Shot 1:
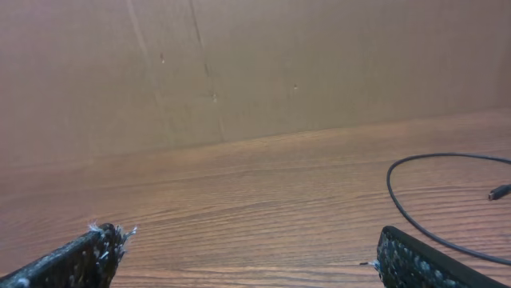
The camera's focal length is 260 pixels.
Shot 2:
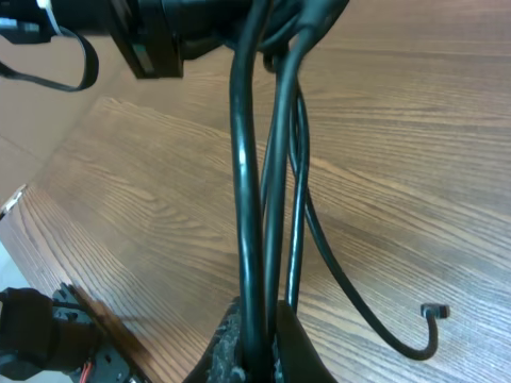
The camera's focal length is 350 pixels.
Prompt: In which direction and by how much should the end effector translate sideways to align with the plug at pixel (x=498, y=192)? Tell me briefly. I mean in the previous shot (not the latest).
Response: 0.318 m right.

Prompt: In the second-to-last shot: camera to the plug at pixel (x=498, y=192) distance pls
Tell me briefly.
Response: About 0.334 m from the camera.

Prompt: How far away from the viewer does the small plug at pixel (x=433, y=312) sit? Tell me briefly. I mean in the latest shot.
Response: Depth: 0.341 m.

